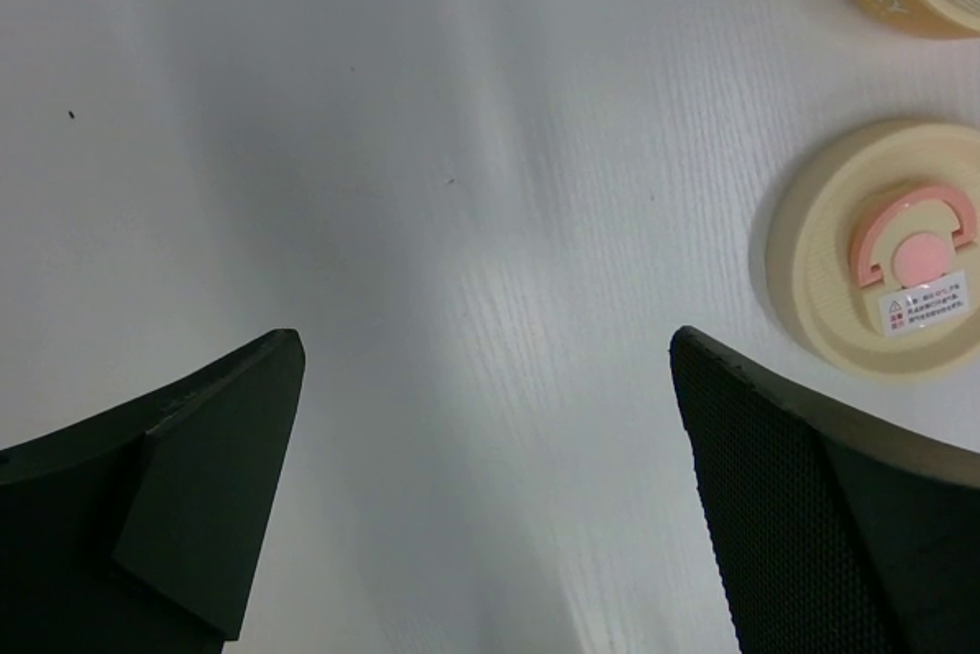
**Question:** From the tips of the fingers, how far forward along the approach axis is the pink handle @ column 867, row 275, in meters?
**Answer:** 0.090 meters

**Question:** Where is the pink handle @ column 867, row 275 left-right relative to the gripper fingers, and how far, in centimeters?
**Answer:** right: 16.4 centimeters

